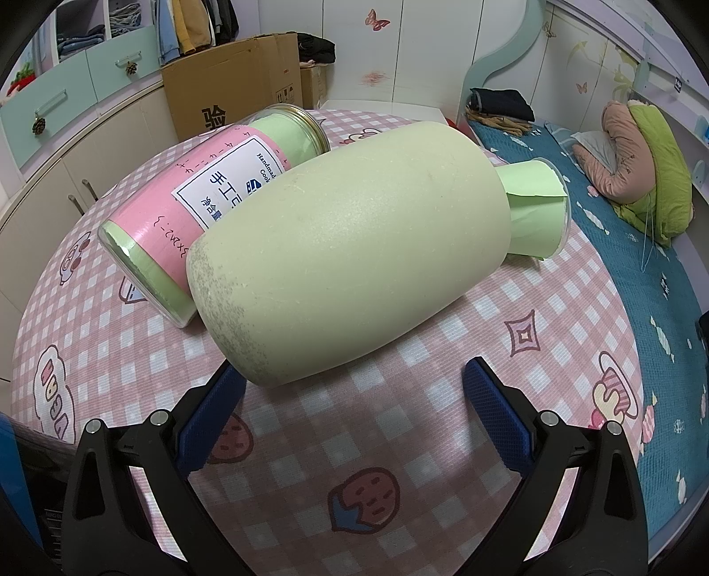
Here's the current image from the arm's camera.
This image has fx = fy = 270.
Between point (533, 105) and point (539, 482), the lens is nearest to point (539, 482).
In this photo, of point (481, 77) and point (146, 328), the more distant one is point (481, 77).
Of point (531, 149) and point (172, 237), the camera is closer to point (172, 237).
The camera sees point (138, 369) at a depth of 107 mm.
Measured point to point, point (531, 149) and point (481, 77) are 507 mm apart.
